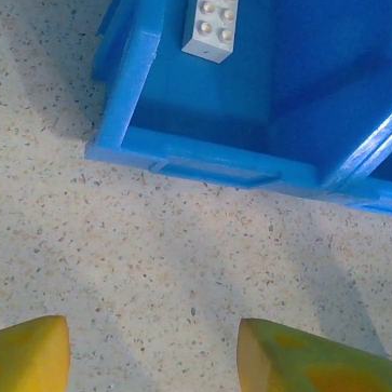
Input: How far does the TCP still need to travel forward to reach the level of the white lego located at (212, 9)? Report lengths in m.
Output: 0.247 m
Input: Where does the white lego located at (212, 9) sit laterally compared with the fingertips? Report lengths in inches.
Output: Right 1.5 in
